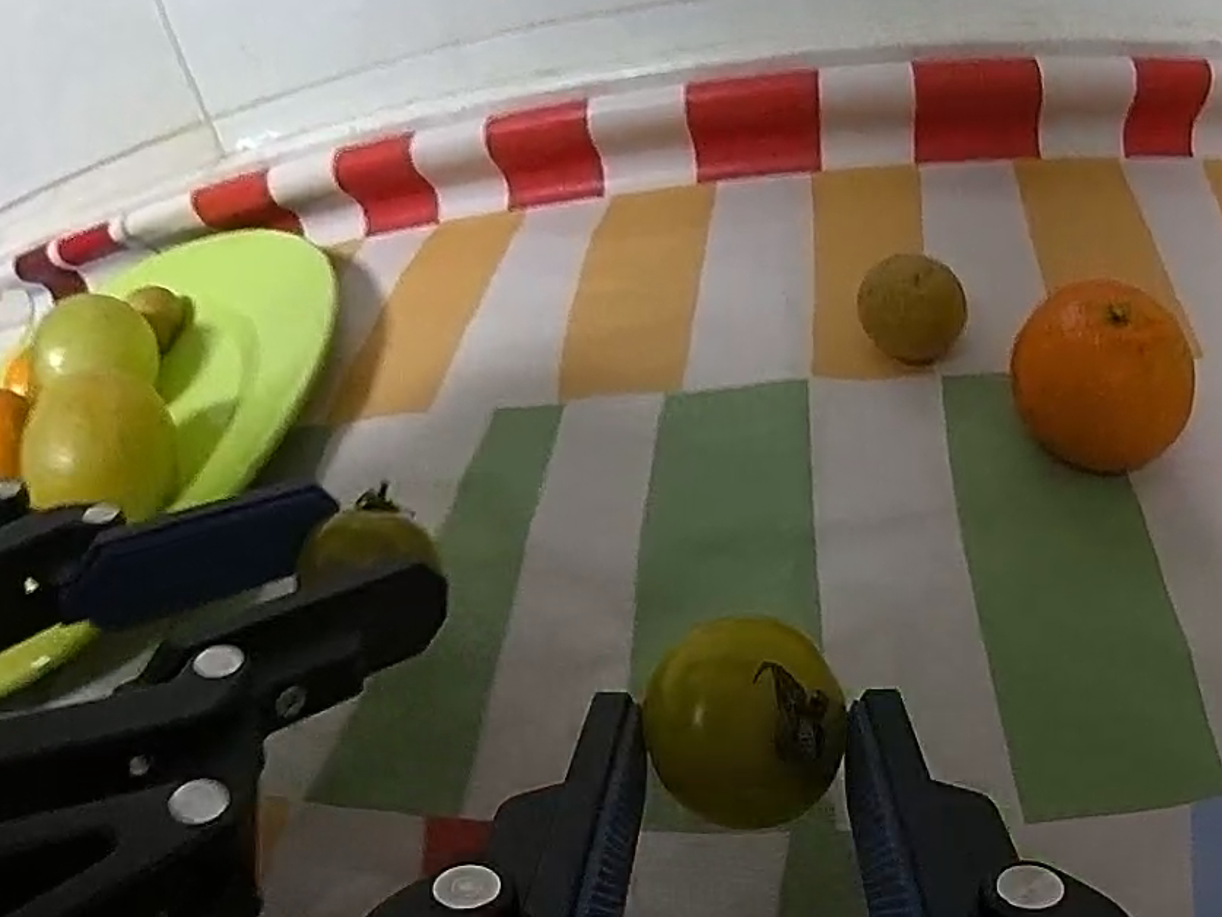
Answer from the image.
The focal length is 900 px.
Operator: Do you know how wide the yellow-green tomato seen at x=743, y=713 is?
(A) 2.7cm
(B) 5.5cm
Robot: A
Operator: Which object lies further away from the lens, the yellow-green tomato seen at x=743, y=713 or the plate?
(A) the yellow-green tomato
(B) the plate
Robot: B
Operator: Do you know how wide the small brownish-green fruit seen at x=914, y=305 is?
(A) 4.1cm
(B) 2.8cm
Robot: B
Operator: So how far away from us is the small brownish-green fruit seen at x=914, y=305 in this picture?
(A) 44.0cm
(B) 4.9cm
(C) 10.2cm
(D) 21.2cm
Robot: D
